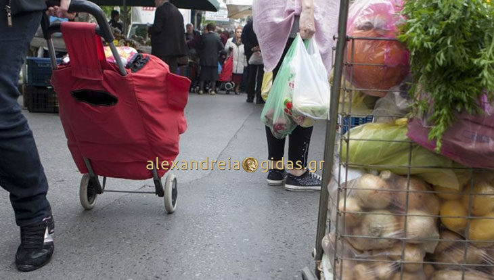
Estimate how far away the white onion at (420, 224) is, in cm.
177.7
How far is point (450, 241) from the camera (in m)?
1.82
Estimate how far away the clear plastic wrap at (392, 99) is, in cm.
186.2
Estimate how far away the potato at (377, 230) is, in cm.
180.2
